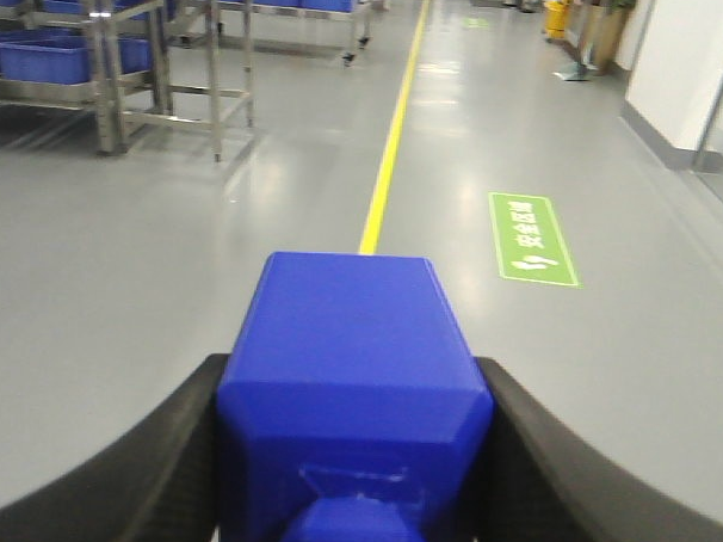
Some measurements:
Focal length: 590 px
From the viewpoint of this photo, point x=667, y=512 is 7 cm away.
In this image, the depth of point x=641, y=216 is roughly 260 cm.
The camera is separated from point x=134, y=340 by 168 cm.
